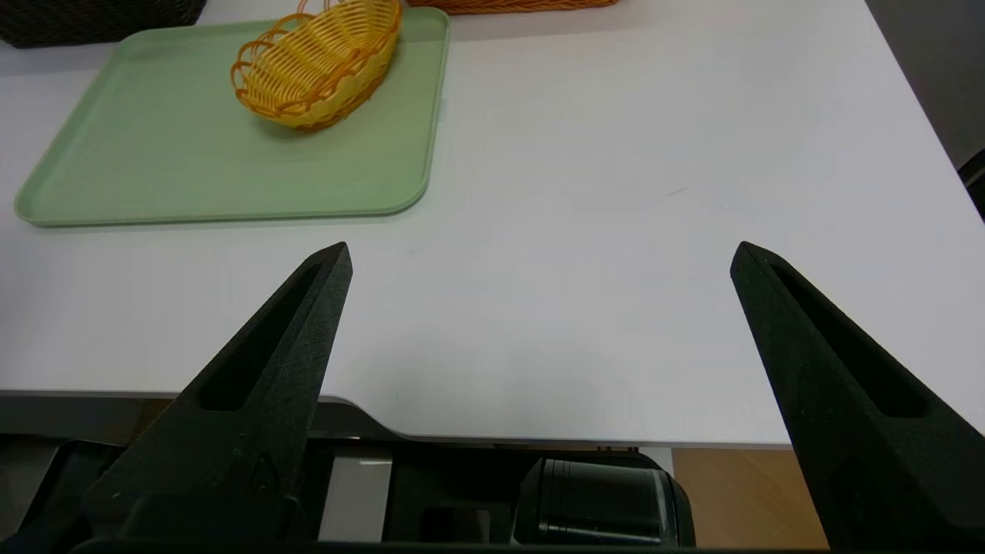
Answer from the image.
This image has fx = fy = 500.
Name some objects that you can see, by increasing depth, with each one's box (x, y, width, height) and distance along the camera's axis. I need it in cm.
- yellow wicker basket: [231, 0, 171, 132]; 47.4 cm
- green tray: [15, 8, 434, 218]; 47.9 cm

